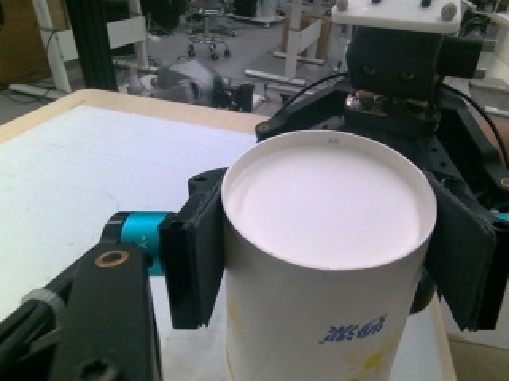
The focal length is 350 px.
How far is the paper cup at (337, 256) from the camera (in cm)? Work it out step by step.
Actual span ≈ 4.9 cm
Edge pixels: (226, 256), (423, 256)
Span in pixels = 423 - 226 = 197 px
Distance from the camera = focal length × actual span / span in pixels = 350 × 4.9 / 197 = 8.7 cm
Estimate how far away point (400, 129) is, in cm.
17.6
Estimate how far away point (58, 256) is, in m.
0.287
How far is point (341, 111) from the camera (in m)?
0.196
